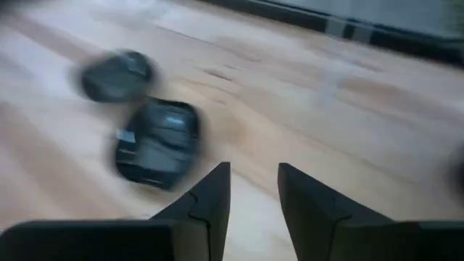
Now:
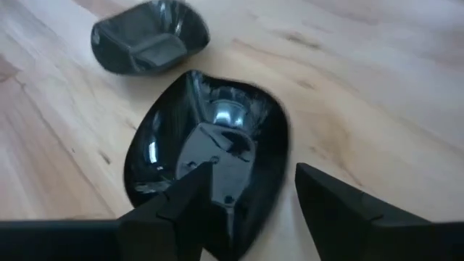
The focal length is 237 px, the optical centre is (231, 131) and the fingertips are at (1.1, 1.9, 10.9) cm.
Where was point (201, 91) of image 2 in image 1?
[154, 108]
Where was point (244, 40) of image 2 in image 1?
[182, 75]
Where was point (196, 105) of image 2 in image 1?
[152, 117]
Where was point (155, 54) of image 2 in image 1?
[123, 88]
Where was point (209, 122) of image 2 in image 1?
[160, 127]
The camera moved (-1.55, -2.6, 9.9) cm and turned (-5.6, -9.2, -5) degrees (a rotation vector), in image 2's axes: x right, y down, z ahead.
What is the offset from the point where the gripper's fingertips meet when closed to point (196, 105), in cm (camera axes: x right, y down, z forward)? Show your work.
Same point in image 1: (152, 117)
Lens distortion: small, but the shift is too small to rely on once the turn is undone
Estimated depth ≈ 14.2 cm
Right of the camera = (x - centre x) · depth / focal length = (196 - 231) · 14.2 / 237 = -2.1 cm
Down from the camera = (y - centre y) · depth / focal length = (105 - 131) · 14.2 / 237 = -1.6 cm
Offset = (right, down, depth) - fingertips = (-2.1, -1.6, 14.2) - (1.1, 1.9, 10.9) = (-3.2, -3.5, 3.3) cm
Would closing now pinch that exact spot? no
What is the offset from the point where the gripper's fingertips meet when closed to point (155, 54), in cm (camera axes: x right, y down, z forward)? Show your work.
Same point in image 1: (123, 88)
Lens distortion: small
Corrected for the turn = (123, 88) rotated by (5.6, 9.2, 5) degrees = (169, 59)
Shift in x = 169 - 155 = 14 px
Pixels from centre = 169 - 231 = -62 px
Depth = (focal length · move right - pixels from centre · move ahead) / shift = (237 · (-1.55) - (-62) · 9.9) / 14 = (-367.35 - (-613.8)) / 14 = 246.45 / 14 = 17.6 cm
Right of the camera = (x - centre x) · depth / focal length = (155 - 231) · 17.6 / 237 = -5.6 cm
Down from the camera = (y - centre y) · depth / focal length = (54 - 131) · 17.6 / 237 = -5.7 cm
Offset = (right, down, depth) - fingertips = (-5.6, -5.7, 17.6) - (1.1, 1.9, 10.9) = (-6.7, -7.6, 6.7) cm
Would closing now pinch that exact spot? no
